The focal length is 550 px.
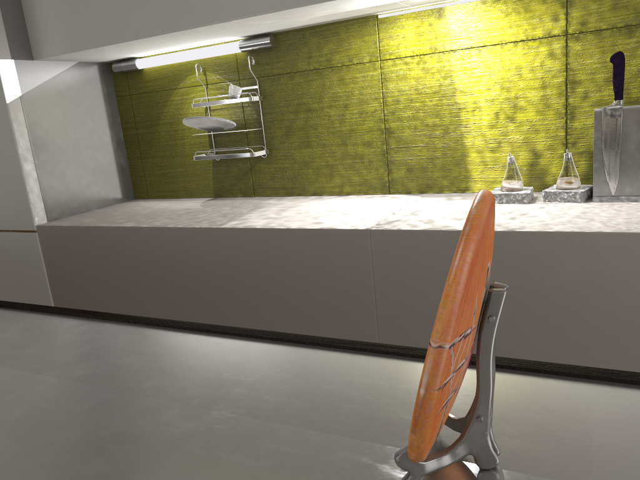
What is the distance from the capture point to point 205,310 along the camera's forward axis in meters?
1.65

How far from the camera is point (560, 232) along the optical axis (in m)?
1.14

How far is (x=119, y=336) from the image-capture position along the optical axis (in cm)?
70

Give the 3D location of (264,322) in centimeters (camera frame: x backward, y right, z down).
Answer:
(-156, -16, 23)

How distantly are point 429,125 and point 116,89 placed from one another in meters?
1.27

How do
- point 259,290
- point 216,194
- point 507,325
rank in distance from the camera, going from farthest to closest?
point 216,194 → point 259,290 → point 507,325

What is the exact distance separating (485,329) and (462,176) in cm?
137

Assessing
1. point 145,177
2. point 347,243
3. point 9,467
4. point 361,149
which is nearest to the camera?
point 9,467

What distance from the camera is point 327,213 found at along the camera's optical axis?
1.58 metres

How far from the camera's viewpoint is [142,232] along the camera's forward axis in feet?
5.52

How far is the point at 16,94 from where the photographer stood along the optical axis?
1.83 m

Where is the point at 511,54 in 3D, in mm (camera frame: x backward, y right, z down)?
(-1518, 525, -507)

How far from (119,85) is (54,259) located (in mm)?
738

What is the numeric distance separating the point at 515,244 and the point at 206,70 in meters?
1.30

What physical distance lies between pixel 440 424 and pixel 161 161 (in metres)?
2.02

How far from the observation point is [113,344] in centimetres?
67

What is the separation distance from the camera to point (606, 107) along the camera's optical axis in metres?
1.31

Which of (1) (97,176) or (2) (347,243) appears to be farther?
(1) (97,176)

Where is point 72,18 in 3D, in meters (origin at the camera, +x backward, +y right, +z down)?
(-1.76, -0.79, -0.70)

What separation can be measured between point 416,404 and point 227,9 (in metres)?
1.43

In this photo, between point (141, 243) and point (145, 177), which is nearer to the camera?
point (141, 243)

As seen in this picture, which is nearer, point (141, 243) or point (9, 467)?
point (9, 467)

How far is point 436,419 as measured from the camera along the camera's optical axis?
1.02 feet
